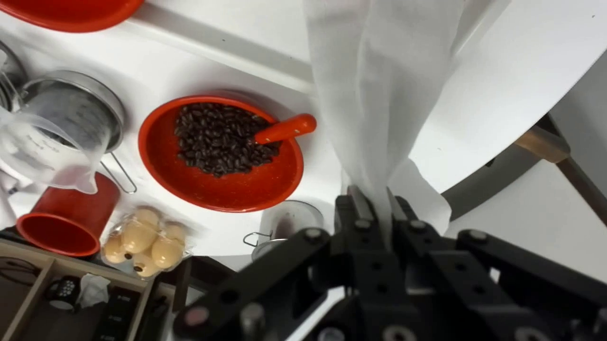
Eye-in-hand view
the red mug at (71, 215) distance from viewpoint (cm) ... 39.9
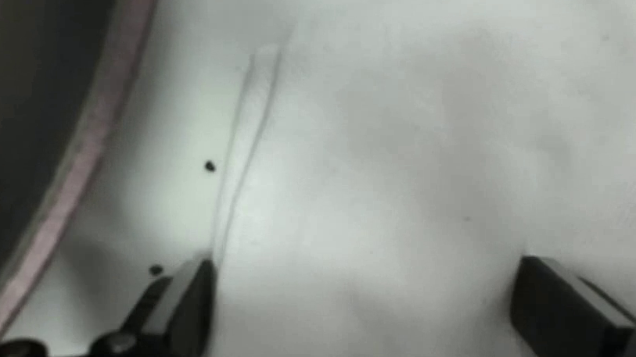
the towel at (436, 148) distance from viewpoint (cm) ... 16.0
